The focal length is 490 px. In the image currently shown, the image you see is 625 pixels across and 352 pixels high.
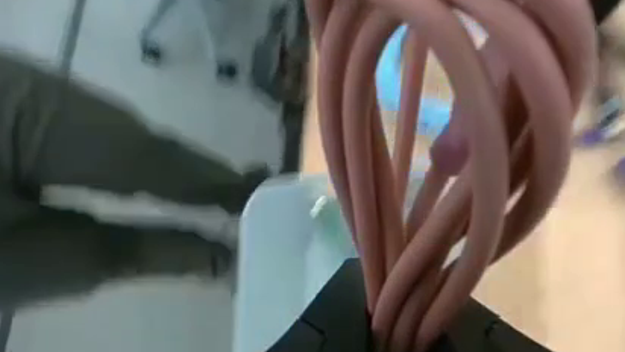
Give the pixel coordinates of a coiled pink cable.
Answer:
[451, 97]

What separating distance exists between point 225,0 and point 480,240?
1817 millimetres

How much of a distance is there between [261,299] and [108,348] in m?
1.35

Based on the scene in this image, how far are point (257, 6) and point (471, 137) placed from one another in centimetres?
170.8

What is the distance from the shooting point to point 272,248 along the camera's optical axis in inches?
13.76

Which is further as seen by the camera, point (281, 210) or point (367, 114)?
point (281, 210)

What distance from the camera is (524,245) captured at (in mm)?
316

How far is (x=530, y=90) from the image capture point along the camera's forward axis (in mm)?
57

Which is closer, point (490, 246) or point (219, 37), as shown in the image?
point (490, 246)

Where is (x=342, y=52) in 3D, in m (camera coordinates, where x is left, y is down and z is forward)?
(-0.004, -0.017, 0.067)

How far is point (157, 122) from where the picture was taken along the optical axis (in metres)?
1.74

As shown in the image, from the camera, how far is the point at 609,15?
32.9 centimetres

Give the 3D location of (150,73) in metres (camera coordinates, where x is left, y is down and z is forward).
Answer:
(0.591, -0.374, 1.827)

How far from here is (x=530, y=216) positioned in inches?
2.58

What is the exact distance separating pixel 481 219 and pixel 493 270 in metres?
0.28

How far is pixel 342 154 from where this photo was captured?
0.246ft

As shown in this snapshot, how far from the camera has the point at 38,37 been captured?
83.38 inches

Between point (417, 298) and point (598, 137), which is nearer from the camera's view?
point (417, 298)
